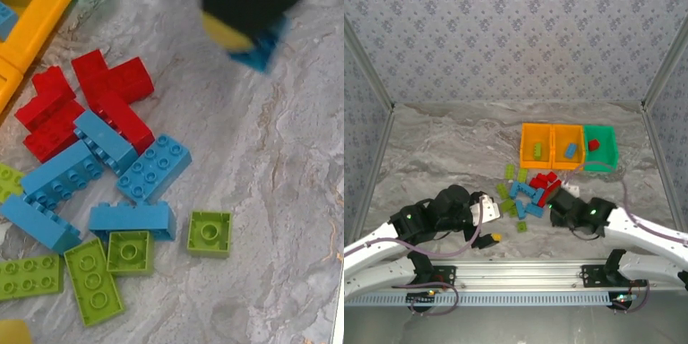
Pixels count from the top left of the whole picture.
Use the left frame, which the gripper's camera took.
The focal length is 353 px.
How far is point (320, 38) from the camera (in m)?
0.35
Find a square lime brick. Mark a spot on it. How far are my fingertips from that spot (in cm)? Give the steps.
Where the fingertips would meet: pixel (204, 340), depth ≈ 9.3 cm
Square lime brick: pixel (209, 233), depth ≈ 27.6 cm
Ahead = object depth - fingertip depth = 27.6 - 9.3 = 18.3 cm
Right of the fingertips ≈ 0.6 cm
Down from the fingertips ≈ -1.5 cm
Straight-line distance = √(ahead² + right² + down²) = √(18.3² + 0.6² + (-1.5)²) = 18.4 cm
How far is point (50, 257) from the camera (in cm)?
28.7
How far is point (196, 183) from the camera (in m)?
0.31
